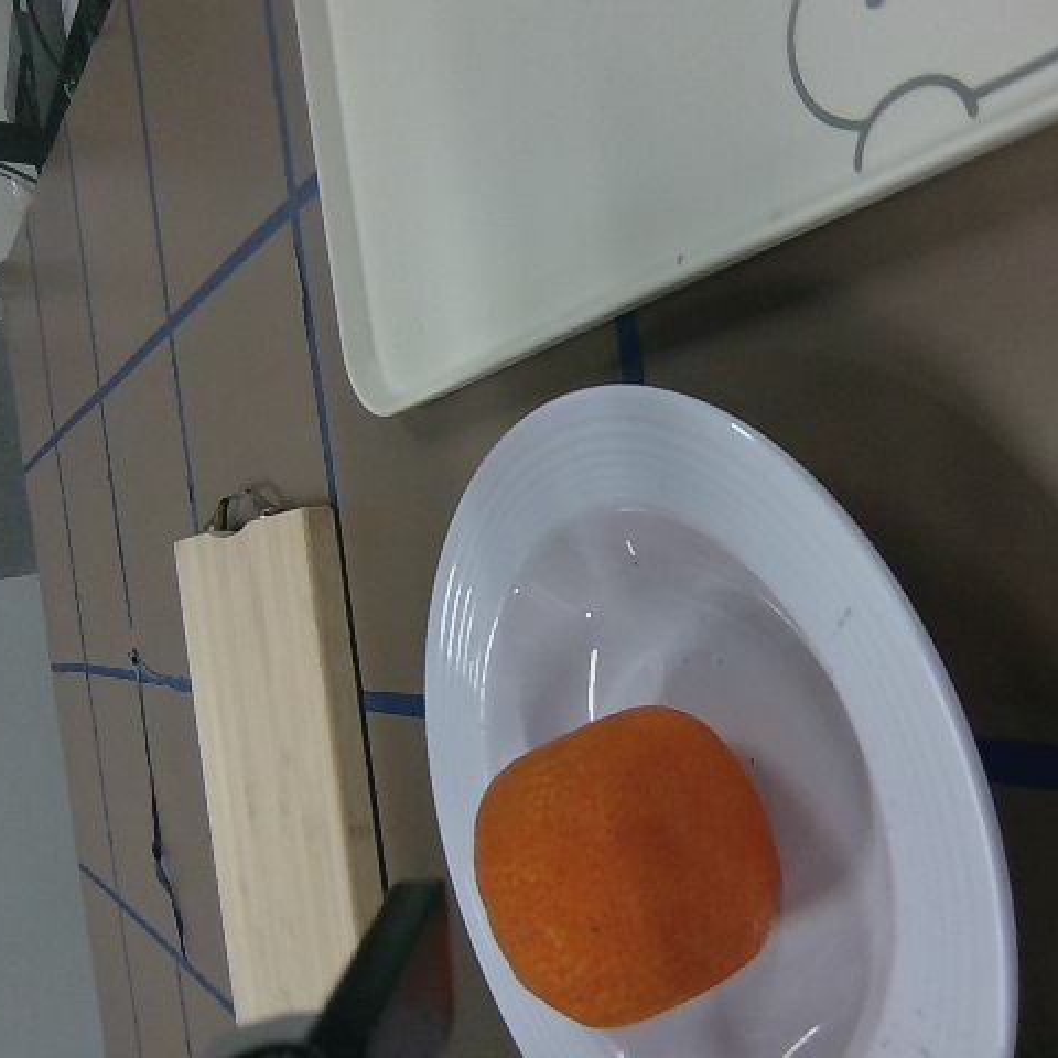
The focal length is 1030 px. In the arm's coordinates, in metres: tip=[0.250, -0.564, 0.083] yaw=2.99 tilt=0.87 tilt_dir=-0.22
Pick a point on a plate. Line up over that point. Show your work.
Plate: pixel (937, 750)
Going straight down, the gripper lands at: (934, 827)
Error right in the picture ~ 0.003 m
Error up in the picture ~ 0.016 m
Picture right, in the arm's axes = (cos(yaw), sin(yaw)) = (cos(2.99), sin(2.99)) = (-0.989, 0.151)
Picture up, in the arm's axes = (-sin(yaw), cos(yaw)) = (-0.151, -0.989)
Move = error right * picture right + error up * picture up = 0.003 * (-0.989, 0.151) + 0.016 * (-0.151, -0.989) = (-0.005, -0.015) m
Target = tip + move = (0.250, -0.564) + (-0.005, -0.015) = (0.245, -0.579) m
Length of the move = sqrt((-0.005)**2 + (-0.015)**2) = 0.016 m
Lined up already (within 0.02 m)? 0.016 < 0.02, so yes
